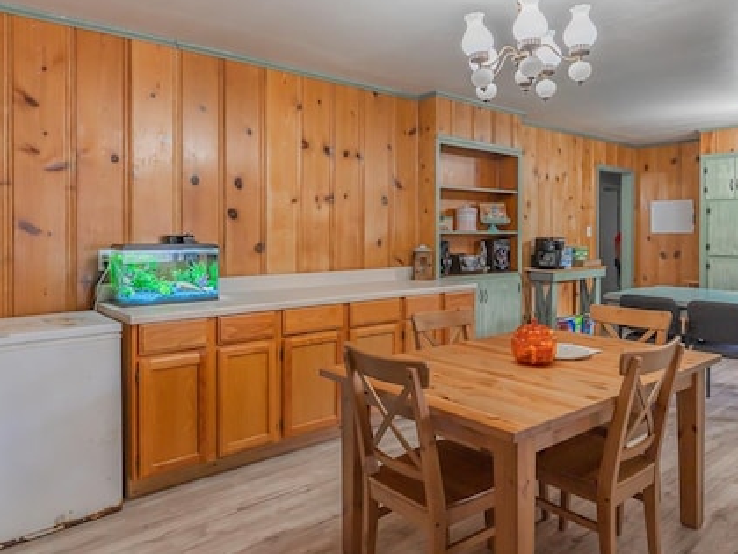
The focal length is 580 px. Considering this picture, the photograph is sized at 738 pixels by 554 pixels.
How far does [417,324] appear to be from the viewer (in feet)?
8.97

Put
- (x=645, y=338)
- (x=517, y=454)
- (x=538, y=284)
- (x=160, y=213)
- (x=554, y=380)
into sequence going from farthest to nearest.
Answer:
(x=538, y=284)
(x=160, y=213)
(x=645, y=338)
(x=554, y=380)
(x=517, y=454)

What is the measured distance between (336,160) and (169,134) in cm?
120

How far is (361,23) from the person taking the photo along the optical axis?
3.01 metres

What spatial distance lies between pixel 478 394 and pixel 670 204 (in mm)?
5900

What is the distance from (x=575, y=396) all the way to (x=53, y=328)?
2.21 m

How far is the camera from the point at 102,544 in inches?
98.6

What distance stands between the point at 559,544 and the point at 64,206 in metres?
2.89

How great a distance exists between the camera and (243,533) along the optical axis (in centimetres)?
255

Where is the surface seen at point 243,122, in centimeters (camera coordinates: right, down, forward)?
(-80, -100, 369)

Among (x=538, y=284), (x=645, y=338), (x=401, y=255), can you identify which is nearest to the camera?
(x=645, y=338)

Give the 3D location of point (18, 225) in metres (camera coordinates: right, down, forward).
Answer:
(-1.76, -0.26, 2.97)

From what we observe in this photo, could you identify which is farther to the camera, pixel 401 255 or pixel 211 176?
pixel 401 255

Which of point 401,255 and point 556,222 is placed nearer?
point 401,255

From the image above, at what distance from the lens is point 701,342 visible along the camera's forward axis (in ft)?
12.8

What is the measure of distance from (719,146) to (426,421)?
18.5 ft

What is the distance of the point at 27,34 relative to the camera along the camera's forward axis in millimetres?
2917

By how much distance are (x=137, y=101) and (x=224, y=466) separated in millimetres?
2088

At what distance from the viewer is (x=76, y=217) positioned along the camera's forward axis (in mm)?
3131

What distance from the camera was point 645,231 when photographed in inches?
274

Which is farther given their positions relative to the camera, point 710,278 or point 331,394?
point 710,278

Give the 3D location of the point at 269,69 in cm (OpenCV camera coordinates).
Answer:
(-65, -137, 376)

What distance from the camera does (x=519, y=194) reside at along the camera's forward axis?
16.7ft
